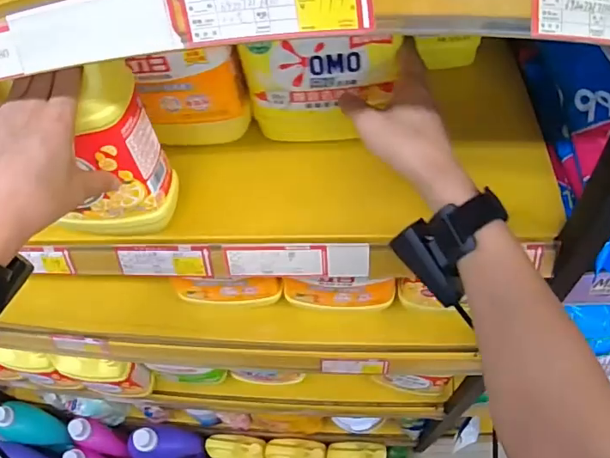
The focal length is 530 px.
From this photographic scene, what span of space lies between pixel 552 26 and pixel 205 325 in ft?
2.04

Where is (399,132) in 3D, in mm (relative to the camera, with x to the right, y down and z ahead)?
(70, -68, 372)

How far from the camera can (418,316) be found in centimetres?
69.5

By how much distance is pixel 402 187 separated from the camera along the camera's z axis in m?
0.46

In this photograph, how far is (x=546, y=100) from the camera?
0.53 metres

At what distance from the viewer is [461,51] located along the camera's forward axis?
53.6 centimetres

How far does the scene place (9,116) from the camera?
305 millimetres

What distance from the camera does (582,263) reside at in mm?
439

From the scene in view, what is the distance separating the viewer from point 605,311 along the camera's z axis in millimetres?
647

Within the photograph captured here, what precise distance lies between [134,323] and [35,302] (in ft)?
0.52

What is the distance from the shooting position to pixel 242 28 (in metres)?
0.25

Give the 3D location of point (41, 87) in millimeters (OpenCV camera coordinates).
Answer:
(-176, -100, 318)

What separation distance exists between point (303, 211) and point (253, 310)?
307 mm

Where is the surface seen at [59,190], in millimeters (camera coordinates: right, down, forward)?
(-158, -26, 315)

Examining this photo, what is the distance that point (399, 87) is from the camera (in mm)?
412
